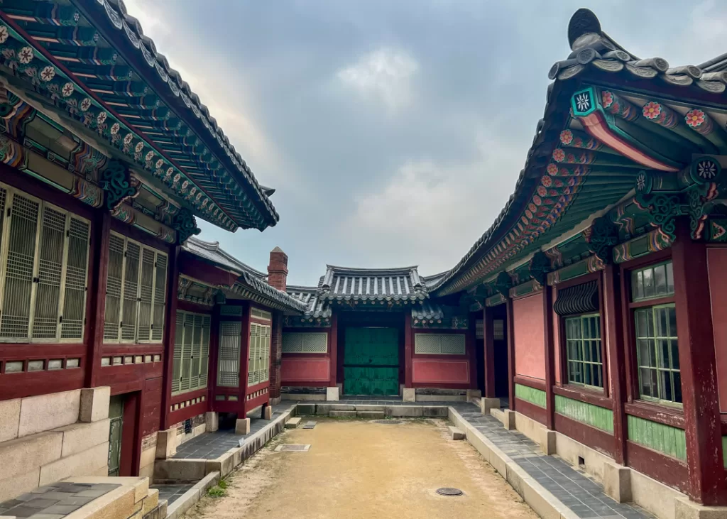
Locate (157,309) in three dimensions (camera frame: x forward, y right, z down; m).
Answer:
(7.36, -3.10, 0.75)

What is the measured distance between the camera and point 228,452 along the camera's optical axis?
8.59 meters

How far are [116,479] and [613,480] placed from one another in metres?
5.81

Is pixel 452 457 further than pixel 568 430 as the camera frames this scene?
Yes

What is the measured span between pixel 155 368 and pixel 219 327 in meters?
3.46

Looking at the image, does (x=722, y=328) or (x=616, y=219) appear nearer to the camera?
(x=722, y=328)

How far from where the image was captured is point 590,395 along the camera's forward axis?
24.2ft

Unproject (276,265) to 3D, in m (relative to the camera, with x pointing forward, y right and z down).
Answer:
(17.11, -3.04, 0.22)

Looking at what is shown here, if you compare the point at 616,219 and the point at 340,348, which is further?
the point at 340,348

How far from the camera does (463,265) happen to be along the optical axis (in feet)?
34.5

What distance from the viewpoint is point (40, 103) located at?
13.9ft

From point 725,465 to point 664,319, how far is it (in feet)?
5.16

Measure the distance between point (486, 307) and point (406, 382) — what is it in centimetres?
406

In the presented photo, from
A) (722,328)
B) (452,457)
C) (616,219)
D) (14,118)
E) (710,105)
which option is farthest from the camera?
(452,457)

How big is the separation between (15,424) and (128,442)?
2658 mm

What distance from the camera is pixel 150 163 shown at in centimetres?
522

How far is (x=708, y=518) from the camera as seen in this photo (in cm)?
462

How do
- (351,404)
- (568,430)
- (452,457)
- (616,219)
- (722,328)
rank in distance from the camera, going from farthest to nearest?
(351,404) > (452,457) > (568,430) > (616,219) > (722,328)

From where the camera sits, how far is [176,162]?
18.0 feet

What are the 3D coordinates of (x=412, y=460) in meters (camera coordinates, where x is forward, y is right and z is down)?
(9.66, 0.97, 3.96)

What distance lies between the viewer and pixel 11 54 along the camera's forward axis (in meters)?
3.10

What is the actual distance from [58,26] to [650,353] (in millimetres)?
6651

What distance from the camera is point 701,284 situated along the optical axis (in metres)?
4.96
